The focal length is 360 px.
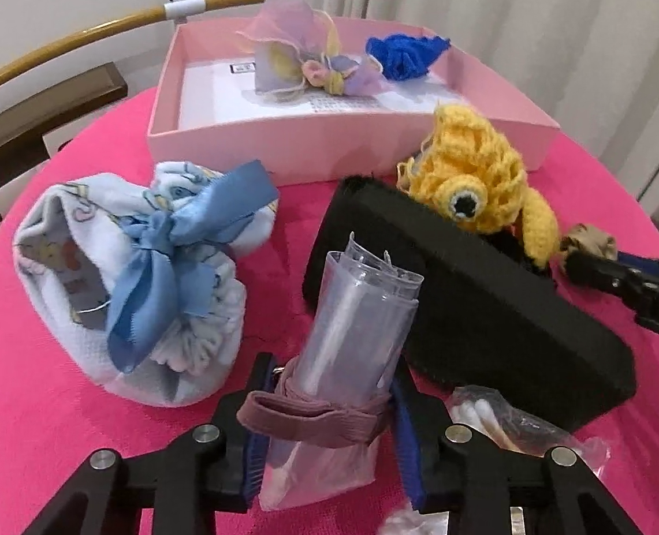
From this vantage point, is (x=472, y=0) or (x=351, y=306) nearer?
(x=351, y=306)

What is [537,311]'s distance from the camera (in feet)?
0.36

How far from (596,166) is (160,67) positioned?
148.1cm

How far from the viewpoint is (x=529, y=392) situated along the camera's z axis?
0.12m

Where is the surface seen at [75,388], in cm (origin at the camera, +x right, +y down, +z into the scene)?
(-10.9, 5.1, 12.2)

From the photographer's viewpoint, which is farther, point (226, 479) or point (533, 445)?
point (533, 445)

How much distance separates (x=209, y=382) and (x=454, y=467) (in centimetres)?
9.1

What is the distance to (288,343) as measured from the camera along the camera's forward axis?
15.4 centimetres

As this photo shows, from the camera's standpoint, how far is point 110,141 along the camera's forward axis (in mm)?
231

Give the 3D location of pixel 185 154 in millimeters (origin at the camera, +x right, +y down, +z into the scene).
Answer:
(-79, -62, 182)

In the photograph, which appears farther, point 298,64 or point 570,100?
point 570,100

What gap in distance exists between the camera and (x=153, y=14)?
81.7 centimetres

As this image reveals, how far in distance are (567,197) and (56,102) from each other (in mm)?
1380

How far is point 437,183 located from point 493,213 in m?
0.03

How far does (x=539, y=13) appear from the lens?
735 millimetres

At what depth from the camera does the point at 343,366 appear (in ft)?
0.31

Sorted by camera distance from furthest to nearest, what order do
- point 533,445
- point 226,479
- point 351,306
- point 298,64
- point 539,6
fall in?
point 539,6 > point 298,64 > point 533,445 > point 351,306 > point 226,479

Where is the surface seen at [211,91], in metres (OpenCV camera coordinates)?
(-0.108, -0.162, 0.293)

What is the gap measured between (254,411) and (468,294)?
81 mm

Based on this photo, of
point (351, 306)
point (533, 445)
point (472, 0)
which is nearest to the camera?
point (351, 306)

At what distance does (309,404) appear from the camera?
91 mm

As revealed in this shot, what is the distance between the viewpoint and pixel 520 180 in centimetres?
16.2

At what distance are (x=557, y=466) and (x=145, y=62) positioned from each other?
1578 mm
